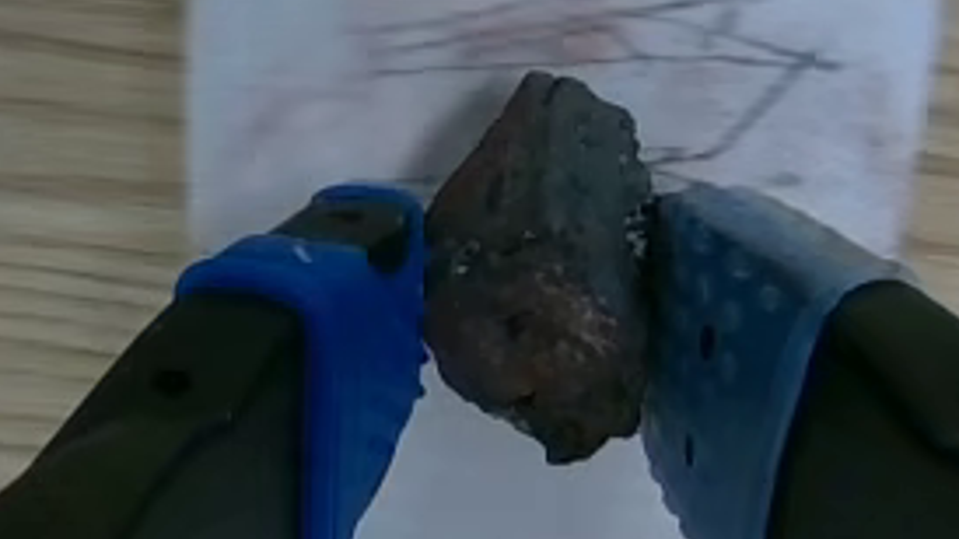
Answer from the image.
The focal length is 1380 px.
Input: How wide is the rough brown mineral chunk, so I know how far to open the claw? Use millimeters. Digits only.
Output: 20
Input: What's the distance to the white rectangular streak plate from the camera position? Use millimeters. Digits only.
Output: 116
